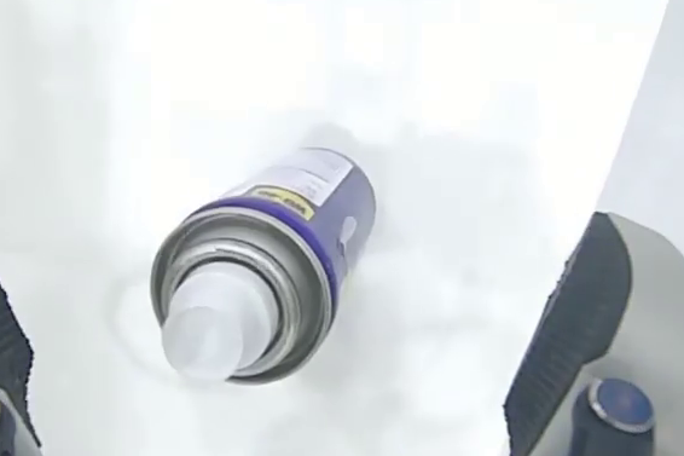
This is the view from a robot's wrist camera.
Query: How wide is the lid, for grasping purposes? A rough figure will do.
Result: 2cm
Query: distance from camera to the lid? A rough figure will do.
Result: 11cm
